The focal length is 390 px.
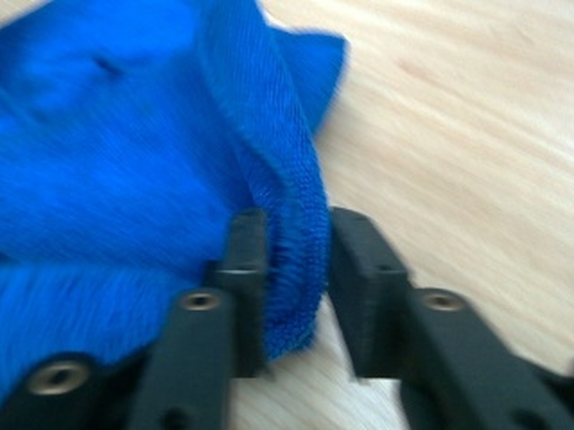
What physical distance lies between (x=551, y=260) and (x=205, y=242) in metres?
0.128

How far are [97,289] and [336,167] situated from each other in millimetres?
106

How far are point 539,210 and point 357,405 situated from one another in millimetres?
107

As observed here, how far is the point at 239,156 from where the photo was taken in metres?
0.129

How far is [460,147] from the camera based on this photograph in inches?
7.01

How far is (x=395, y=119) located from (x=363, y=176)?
0.126ft

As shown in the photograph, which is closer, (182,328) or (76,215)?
(182,328)

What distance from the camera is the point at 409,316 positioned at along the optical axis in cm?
6.9

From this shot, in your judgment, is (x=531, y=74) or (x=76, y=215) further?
(x=531, y=74)

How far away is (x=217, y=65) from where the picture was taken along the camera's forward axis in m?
0.135

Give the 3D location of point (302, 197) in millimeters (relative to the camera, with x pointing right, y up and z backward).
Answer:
(4, 5, -105)

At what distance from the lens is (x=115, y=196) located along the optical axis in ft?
0.439

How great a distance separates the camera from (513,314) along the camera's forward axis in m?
0.140

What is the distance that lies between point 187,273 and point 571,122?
7.31 inches

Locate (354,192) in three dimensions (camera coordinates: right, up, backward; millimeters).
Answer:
(28, 9, -164)

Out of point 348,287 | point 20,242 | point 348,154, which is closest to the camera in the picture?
point 348,287

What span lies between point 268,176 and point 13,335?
80 millimetres

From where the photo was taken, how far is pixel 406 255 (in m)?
0.150

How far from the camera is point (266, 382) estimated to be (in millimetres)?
126

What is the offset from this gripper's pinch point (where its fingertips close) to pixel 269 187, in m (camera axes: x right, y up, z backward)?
(-0.007, 0.015, -0.005)

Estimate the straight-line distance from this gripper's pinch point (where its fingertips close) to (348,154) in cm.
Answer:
7.4

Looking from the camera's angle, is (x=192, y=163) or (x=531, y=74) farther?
(x=531, y=74)

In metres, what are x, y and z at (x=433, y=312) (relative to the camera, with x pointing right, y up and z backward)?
(0.024, -0.016, -0.066)

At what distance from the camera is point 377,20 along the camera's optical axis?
0.737 feet

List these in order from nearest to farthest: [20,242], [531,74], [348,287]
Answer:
[348,287]
[20,242]
[531,74]

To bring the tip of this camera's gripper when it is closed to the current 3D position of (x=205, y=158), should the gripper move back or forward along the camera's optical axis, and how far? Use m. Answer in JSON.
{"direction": "forward", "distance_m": 0.031}

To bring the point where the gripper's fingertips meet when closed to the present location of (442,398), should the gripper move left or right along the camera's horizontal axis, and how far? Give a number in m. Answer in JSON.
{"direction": "right", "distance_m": 0.020}
